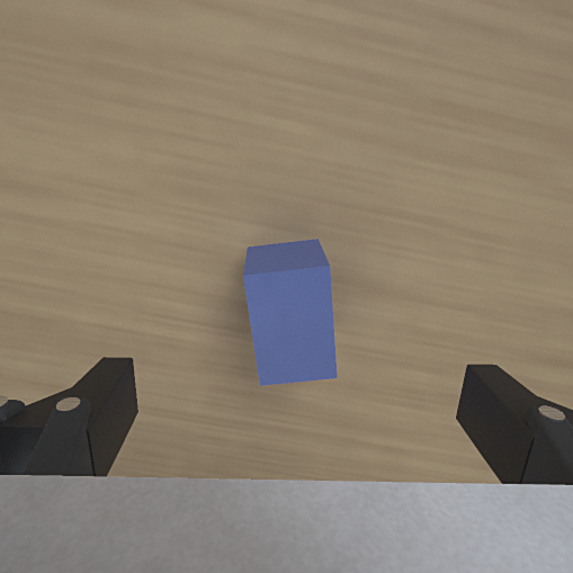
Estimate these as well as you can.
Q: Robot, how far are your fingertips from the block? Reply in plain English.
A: The separation between the fingertips and the block measures 49 mm.
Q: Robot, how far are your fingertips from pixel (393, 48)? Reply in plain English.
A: The separation between the fingertips and pixel (393, 48) measures 133 mm.
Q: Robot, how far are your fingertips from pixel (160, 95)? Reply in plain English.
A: The separation between the fingertips and pixel (160, 95) measures 127 mm.
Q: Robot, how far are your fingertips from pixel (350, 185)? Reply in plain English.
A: The separation between the fingertips and pixel (350, 185) measures 99 mm.
